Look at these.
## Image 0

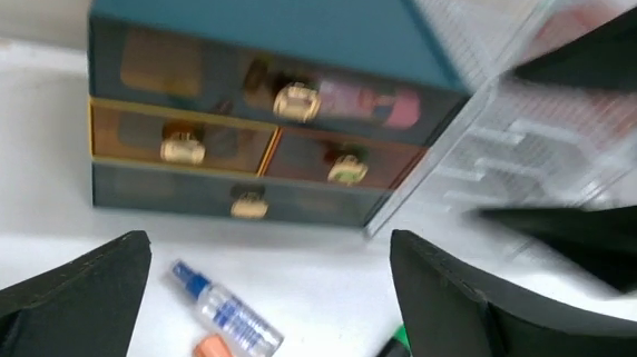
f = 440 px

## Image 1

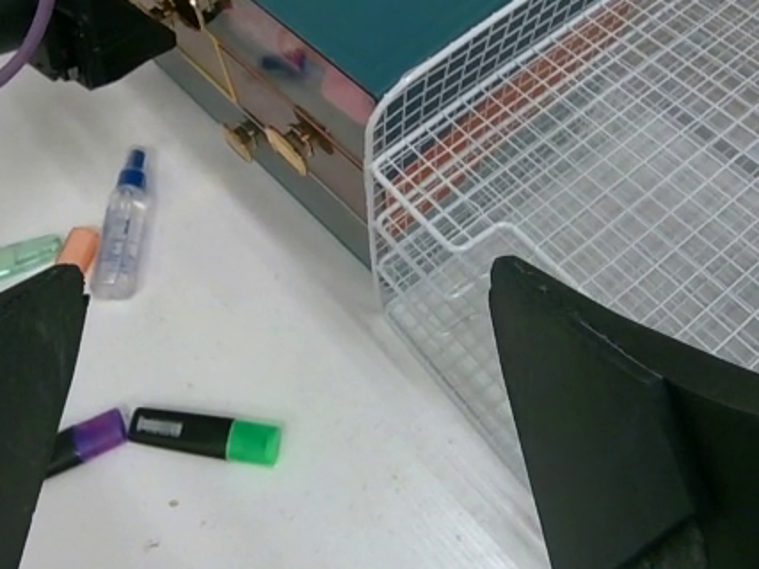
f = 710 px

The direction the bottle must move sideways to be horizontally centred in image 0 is right.
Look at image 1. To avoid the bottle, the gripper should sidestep right.
